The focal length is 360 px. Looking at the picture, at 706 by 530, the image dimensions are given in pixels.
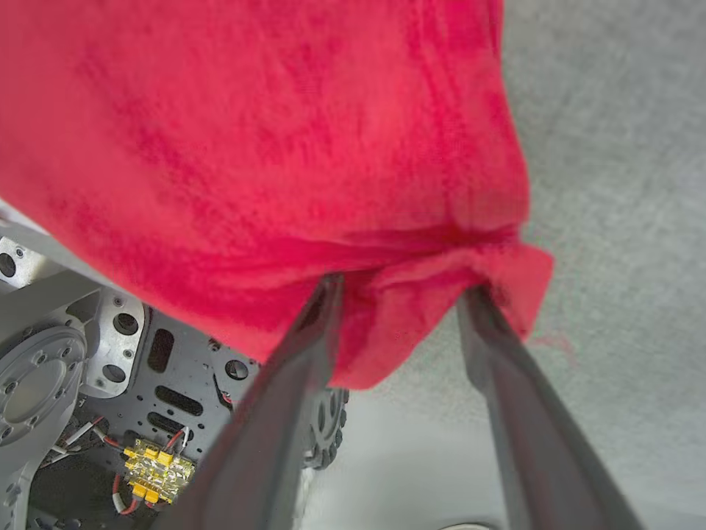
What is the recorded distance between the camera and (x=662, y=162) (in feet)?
0.300

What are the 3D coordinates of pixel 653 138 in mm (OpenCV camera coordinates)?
(83, -35, 90)

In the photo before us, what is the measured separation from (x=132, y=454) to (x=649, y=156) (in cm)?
66.4

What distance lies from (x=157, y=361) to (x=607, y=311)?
0.518 m

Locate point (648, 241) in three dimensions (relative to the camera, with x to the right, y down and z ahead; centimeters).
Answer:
(9.2, -0.8, 10.2)

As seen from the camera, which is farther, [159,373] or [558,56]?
[159,373]

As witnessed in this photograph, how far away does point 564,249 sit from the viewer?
111 mm

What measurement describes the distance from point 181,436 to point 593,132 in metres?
0.599

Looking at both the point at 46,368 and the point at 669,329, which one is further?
the point at 46,368

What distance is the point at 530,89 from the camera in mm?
91

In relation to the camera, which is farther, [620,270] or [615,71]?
[620,270]

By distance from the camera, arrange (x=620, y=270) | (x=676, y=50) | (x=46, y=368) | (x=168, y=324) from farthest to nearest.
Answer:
(x=168, y=324) → (x=46, y=368) → (x=620, y=270) → (x=676, y=50)

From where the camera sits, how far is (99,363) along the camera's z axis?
48.7 cm

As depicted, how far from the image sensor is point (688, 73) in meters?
0.082

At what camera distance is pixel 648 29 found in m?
0.080

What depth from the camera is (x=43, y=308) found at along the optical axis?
1.195 feet

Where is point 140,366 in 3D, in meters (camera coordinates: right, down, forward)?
(-0.277, 0.133, 0.498)

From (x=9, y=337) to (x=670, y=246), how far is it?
454 mm

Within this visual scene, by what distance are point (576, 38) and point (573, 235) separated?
0.184 ft

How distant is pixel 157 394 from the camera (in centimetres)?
51.3

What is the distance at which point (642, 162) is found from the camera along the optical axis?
0.304 ft

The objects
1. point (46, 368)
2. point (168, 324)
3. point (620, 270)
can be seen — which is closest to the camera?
point (620, 270)

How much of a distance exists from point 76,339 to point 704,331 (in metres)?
0.509
